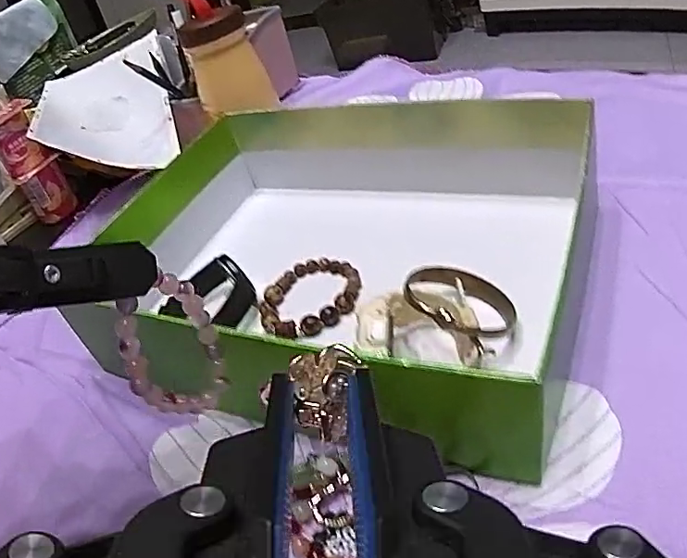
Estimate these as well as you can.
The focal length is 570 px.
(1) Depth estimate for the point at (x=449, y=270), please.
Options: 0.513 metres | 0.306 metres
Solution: 0.306 metres
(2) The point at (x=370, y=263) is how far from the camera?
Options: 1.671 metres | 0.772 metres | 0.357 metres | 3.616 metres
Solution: 0.357 metres
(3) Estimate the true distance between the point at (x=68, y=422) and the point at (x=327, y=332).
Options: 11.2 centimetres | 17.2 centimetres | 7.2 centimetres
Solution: 17.2 centimetres
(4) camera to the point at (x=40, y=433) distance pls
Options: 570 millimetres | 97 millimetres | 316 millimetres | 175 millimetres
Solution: 316 millimetres
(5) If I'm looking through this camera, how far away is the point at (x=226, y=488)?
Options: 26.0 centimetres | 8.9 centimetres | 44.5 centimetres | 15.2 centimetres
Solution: 8.9 centimetres
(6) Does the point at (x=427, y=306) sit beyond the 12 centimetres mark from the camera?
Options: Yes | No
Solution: Yes
